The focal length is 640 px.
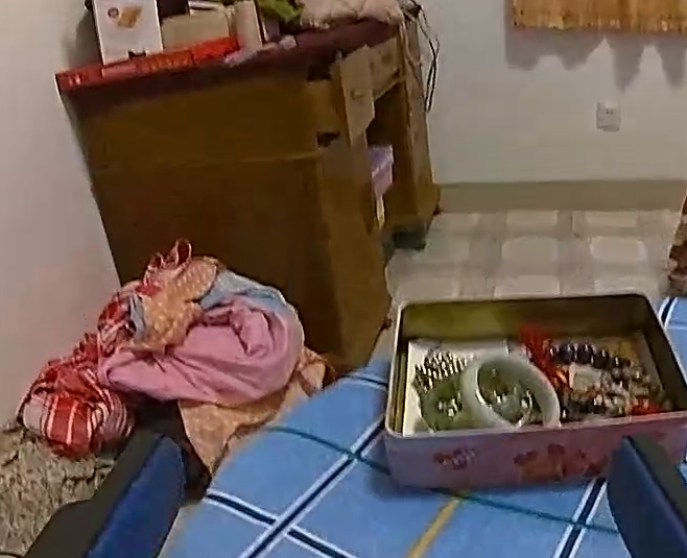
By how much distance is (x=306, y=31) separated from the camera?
1.51 metres

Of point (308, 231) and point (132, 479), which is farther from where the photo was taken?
point (308, 231)

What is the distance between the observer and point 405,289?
195.1 centimetres

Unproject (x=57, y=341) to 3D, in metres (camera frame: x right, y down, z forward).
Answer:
(-0.631, 0.139, 1.317)

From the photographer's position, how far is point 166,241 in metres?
1.45

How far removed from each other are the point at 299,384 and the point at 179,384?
262 millimetres

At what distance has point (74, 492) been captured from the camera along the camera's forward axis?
1.07 metres

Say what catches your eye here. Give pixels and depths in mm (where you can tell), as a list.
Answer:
- pale jade bangle [508, 389]
- pink tin box [538, 457]: 370 mm

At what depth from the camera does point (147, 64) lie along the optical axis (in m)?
1.22

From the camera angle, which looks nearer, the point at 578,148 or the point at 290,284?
the point at 290,284

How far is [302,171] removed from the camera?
126.9 cm

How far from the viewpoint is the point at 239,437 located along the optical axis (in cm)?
122.2

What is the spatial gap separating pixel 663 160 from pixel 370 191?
126.3 cm

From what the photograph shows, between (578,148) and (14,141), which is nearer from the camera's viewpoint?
(14,141)

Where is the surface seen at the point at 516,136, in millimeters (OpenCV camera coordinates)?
(631, -526, 2265)

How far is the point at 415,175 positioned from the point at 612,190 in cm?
77.1

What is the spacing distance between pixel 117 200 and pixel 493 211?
1.45 meters

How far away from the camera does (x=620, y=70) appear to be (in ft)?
6.66
